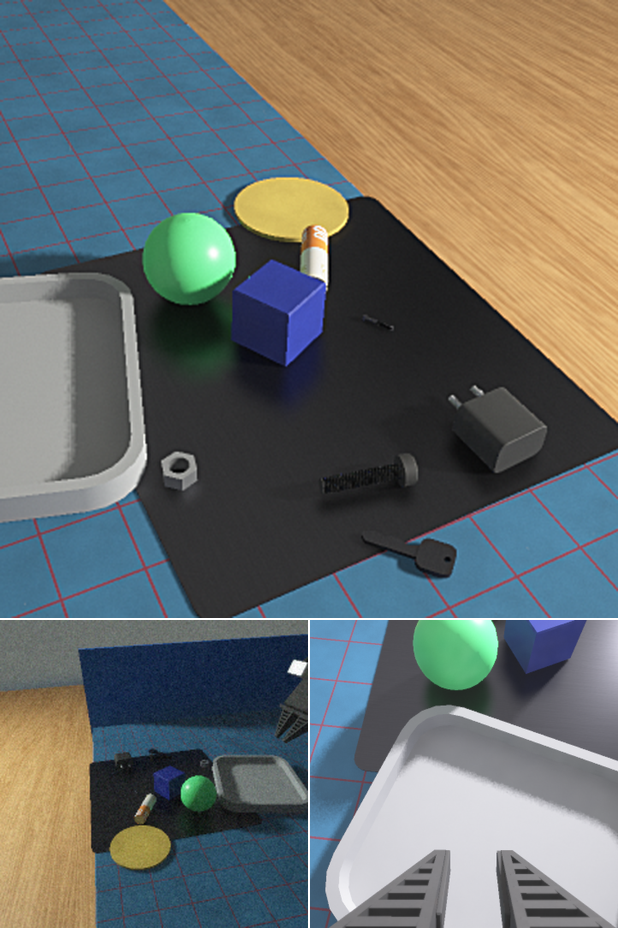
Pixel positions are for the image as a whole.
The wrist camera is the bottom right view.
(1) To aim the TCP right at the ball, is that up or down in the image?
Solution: Up.
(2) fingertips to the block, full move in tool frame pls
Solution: 0.055 metres to the right, 0.088 metres up and 0.171 metres forward.
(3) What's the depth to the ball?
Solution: 0.215 metres.
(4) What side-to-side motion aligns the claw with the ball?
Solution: 0.013 metres to the left.
